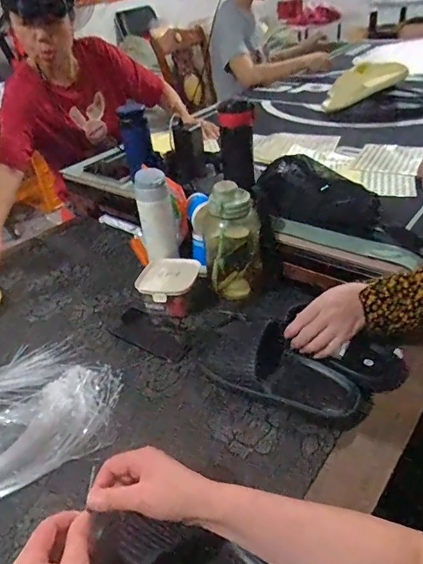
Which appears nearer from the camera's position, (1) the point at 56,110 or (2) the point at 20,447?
(2) the point at 20,447

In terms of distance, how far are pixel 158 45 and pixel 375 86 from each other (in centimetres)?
154.1

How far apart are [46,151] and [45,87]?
0.196m

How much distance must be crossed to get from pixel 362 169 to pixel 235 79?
1.181 meters

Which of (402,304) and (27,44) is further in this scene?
(27,44)

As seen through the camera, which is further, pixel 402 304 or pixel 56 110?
pixel 56 110

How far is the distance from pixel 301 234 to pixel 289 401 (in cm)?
32.6

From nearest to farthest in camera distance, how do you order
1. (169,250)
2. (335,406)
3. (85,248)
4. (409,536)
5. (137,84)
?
(409,536) → (335,406) → (169,250) → (85,248) → (137,84)

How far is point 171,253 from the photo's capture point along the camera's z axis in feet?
2.940

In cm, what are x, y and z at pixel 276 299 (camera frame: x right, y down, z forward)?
(12.8, 3.5, 84.7)

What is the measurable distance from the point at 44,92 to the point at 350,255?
3.250ft

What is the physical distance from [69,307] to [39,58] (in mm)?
750

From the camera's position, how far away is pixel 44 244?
3.517 ft

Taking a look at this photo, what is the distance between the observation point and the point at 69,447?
587 millimetres

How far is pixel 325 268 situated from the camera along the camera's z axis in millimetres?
775

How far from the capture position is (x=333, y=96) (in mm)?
1305

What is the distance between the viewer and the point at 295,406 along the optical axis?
592 millimetres

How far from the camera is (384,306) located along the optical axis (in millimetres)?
614

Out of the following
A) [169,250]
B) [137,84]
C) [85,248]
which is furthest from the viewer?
[137,84]

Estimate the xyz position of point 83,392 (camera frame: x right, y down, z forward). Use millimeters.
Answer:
(-193, 167, 654)

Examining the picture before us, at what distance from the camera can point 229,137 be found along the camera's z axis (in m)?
0.907

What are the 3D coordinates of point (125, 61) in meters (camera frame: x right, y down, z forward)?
(-0.268, -0.683, 1.337)

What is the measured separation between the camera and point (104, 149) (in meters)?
1.370
